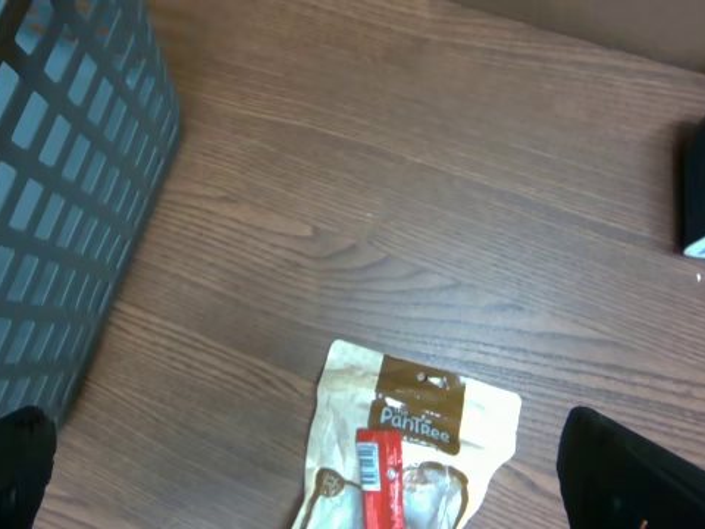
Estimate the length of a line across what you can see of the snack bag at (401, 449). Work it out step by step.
Actual span ≈ 14.4 cm
Opposite edges: (310, 433), (496, 467)
Span in the image = √((496 - 310)² + (467 - 433)²) = 189 px
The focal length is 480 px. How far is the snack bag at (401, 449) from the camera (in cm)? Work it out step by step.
Depth = focal length · actual span / span in the image = 480 · 14.4 / 189 = 36.6 cm
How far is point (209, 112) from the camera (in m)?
0.447
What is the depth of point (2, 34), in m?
0.168
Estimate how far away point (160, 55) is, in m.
0.340
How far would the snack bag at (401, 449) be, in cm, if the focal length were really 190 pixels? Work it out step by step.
Depth = focal length · actual span / span in the image = 190 · 14.4 / 189 = 14.5 cm
